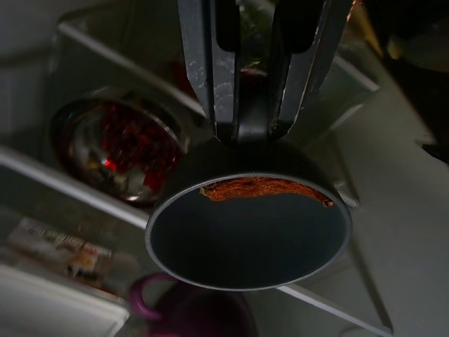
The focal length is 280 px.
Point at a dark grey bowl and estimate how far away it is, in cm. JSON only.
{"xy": [261, 242], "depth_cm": 18.8}
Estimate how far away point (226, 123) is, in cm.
8.7
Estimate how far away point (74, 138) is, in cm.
33.8
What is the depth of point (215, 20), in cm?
6.1
